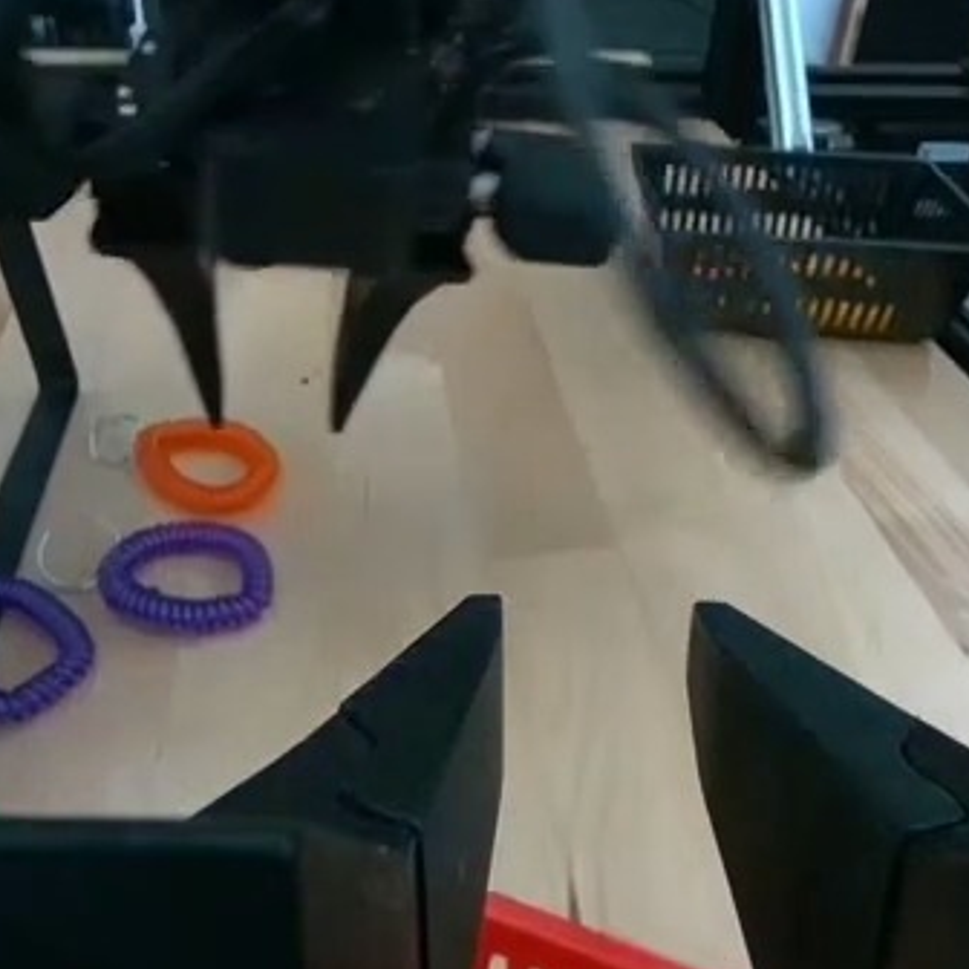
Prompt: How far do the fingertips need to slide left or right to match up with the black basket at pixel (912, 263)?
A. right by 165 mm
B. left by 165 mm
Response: A

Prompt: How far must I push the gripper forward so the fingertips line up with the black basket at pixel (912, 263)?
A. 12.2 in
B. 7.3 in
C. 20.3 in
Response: A

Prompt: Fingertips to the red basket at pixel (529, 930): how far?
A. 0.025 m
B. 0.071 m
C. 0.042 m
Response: B

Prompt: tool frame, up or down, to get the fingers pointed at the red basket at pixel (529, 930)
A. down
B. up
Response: A

